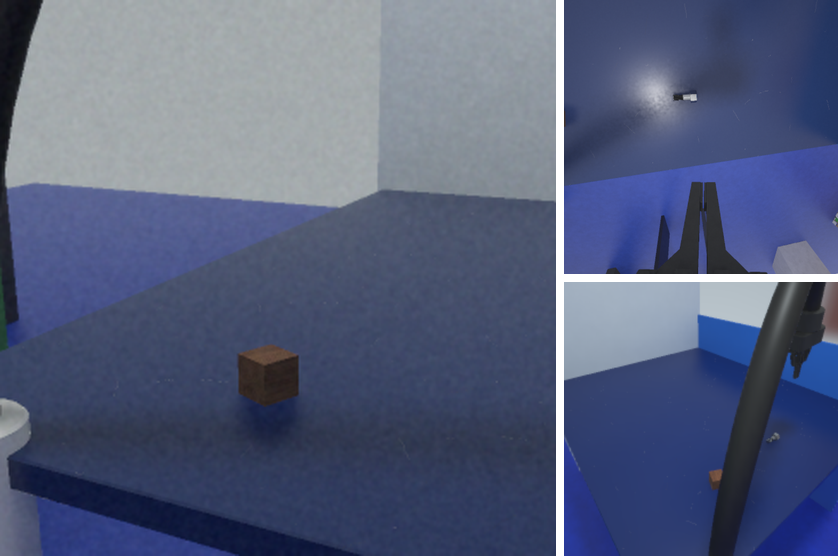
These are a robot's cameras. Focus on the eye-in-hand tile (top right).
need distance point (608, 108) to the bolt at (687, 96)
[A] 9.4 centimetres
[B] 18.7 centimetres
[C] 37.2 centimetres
[B]
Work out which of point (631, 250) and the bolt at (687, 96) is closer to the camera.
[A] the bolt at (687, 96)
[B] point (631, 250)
[A]
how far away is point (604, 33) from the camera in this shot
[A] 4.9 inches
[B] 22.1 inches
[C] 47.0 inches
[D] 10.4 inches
[D]
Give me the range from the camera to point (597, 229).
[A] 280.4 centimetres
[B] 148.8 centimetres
[B]
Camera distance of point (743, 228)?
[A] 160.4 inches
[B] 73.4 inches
[B]
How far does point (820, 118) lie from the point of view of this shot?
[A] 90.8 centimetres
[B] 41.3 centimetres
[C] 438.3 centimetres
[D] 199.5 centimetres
[B]
